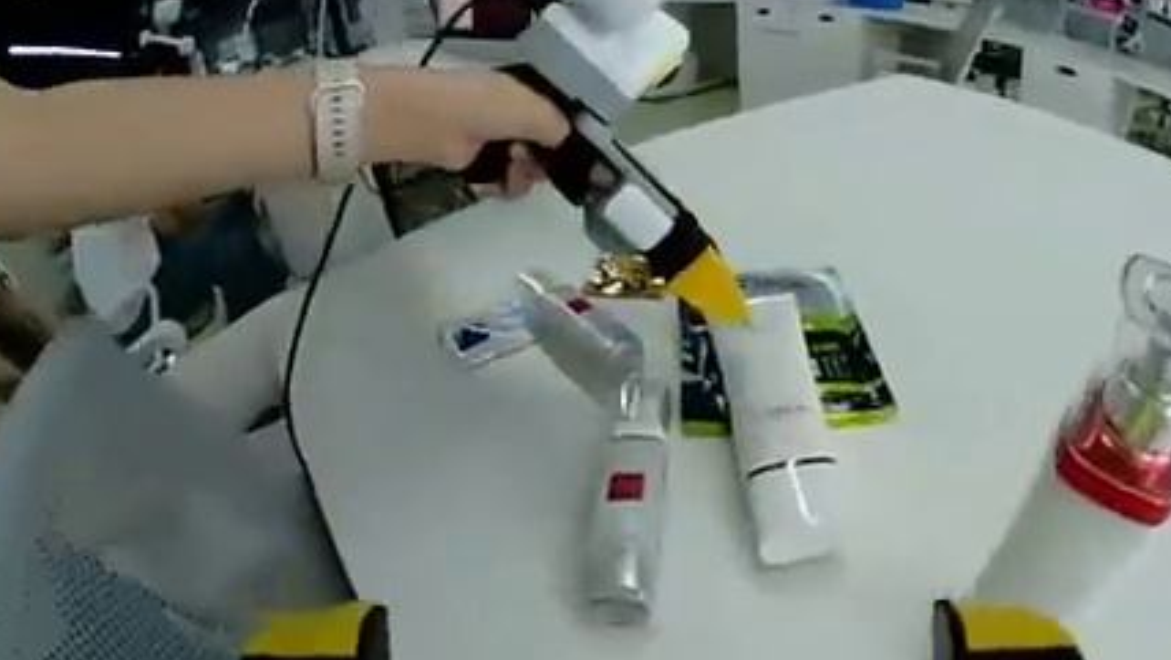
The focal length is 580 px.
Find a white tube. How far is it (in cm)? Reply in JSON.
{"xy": [764, 360], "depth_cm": 30.5}
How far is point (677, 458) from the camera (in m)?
0.29
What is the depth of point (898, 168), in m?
0.58
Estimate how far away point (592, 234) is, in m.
0.29
